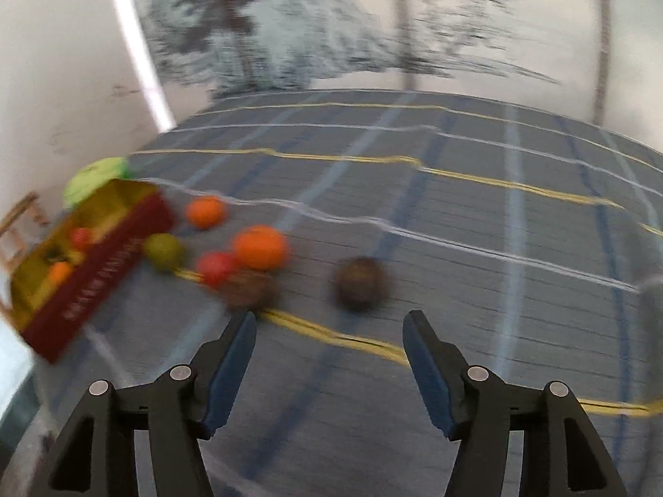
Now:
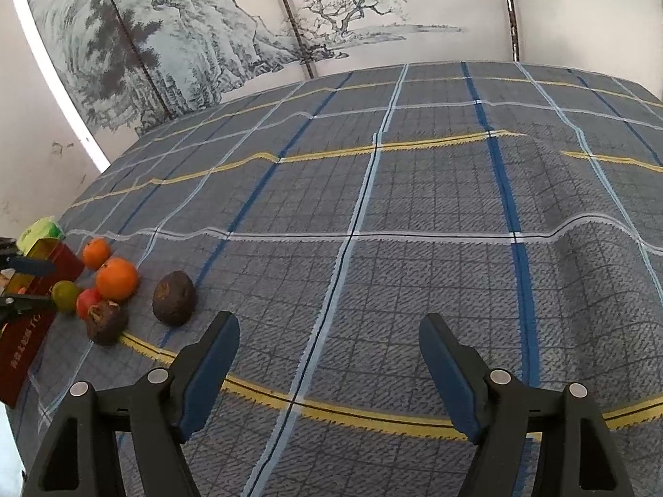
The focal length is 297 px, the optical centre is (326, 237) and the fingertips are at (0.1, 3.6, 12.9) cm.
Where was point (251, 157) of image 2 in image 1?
[394, 158]
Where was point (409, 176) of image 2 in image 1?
[545, 218]
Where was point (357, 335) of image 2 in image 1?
[533, 337]
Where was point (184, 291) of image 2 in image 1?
[375, 278]
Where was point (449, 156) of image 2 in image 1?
[570, 209]
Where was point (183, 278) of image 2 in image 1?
[375, 265]
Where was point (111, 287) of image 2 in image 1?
[265, 256]
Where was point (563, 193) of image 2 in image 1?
[645, 259]
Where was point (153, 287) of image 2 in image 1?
[320, 267]
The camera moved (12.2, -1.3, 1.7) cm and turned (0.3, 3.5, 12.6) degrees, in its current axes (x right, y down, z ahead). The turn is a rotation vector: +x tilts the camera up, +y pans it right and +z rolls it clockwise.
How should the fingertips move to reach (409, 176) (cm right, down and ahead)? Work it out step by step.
In image 1: (545, 218)
Lens distortion: too large to triangulate
Depth by eye ≈ 22.2 cm
Right of the camera ≈ 6.5 cm
Down from the camera ≈ -4.7 cm
From the fingertips = (right, down, depth) − fingertips = (6.5, -4.7, 22.2) − (0.1, 3.6, 12.9) = (6.4, -8.3, 9.3) cm
If I closed now, would that point be between the fingertips? no
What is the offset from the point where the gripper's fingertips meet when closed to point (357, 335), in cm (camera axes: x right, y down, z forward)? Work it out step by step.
In image 1: (533, 337)
Lens distortion: too large to triangulate
Depth by eye ≈ 14.1 cm
Right of the camera ≈ 1.5 cm
Down from the camera ≈ 4.9 cm
From the fingertips = (right, down, depth) − fingertips = (1.5, 4.9, 14.1) − (0.1, 3.6, 12.9) = (1.4, 1.3, 1.2) cm
If I closed now, would that point be between the fingertips? maybe
